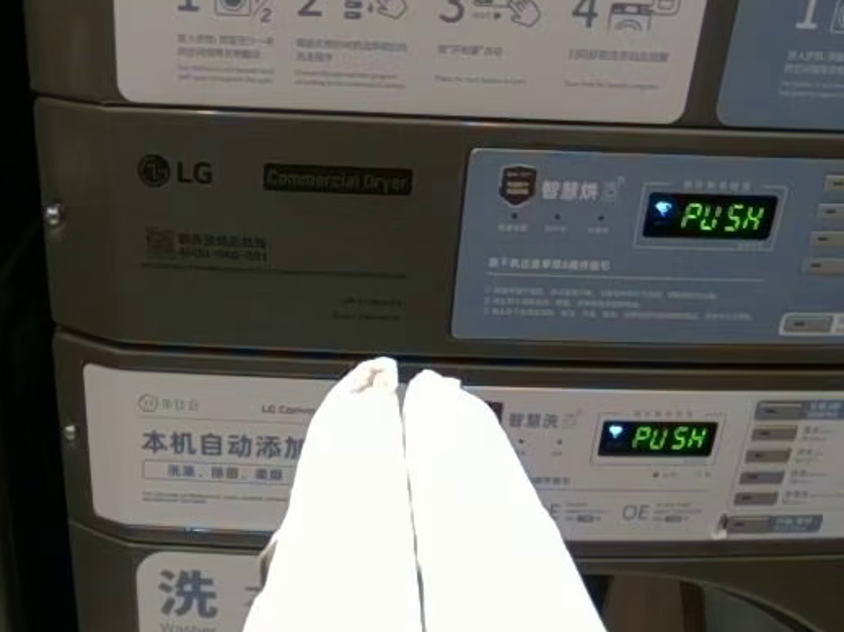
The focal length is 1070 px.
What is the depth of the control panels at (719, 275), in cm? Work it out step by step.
Physical size ~ 10.3 cm
Edge pixels: (718, 344), (722, 157)
Size in pixels = sqrt((722 - 718)**2 + (344 - 157)**2) = 187 px
Depth = focal length * physical size / size in pixels = 1070 * 10.3 / 187 = 58.9 cm
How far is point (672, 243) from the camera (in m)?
0.570
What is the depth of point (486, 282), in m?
0.579
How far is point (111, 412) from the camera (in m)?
0.629
